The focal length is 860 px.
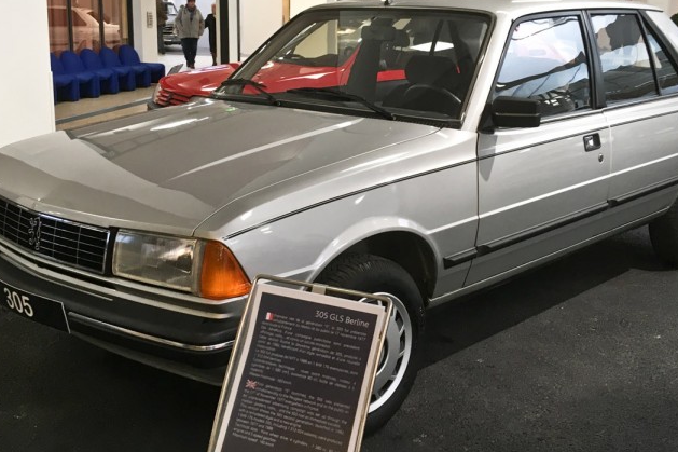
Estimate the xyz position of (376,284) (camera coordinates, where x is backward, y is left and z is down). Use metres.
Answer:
(-2.96, -0.13, 0.20)

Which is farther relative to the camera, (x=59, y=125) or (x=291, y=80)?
(x=59, y=125)

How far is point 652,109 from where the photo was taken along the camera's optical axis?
4370 millimetres

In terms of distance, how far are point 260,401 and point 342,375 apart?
0.23 metres

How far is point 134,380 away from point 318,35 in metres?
1.88

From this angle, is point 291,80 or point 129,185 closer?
point 129,185

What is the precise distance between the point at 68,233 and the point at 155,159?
435 millimetres

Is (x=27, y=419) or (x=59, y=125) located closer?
(x=27, y=419)

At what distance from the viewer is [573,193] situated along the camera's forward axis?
152 inches

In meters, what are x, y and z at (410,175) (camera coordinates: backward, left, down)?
(-3.08, -0.26, -0.18)

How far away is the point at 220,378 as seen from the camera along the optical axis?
8.89 feet

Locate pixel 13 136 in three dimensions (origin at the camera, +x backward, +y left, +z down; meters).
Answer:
(-4.40, 1.67, -0.46)

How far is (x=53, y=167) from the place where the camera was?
314 cm

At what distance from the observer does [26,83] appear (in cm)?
446

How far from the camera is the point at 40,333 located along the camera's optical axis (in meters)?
4.12

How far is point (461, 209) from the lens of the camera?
331 cm

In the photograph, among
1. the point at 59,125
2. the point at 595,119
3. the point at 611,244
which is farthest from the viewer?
the point at 59,125

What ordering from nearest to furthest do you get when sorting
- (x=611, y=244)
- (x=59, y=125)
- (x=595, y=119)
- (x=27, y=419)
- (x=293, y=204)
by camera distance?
(x=293, y=204) → (x=27, y=419) → (x=595, y=119) → (x=611, y=244) → (x=59, y=125)

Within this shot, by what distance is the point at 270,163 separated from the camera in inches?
117

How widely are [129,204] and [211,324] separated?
0.48m

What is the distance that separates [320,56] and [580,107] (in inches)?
49.7

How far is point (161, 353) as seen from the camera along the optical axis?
2657mm

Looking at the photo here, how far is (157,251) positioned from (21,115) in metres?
2.20
